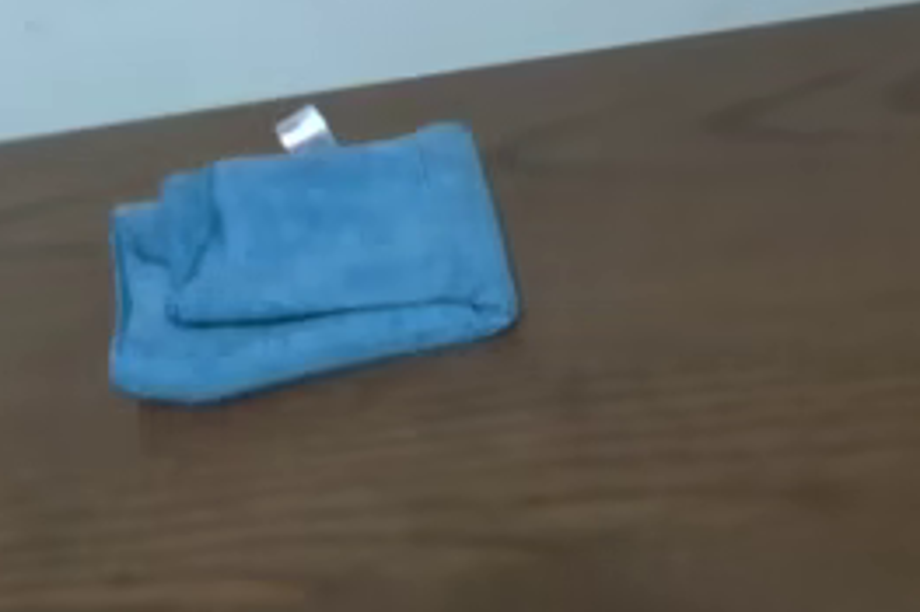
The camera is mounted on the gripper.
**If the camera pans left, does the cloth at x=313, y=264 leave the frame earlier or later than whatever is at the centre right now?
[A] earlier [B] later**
B

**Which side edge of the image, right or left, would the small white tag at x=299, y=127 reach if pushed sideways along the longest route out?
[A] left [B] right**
B

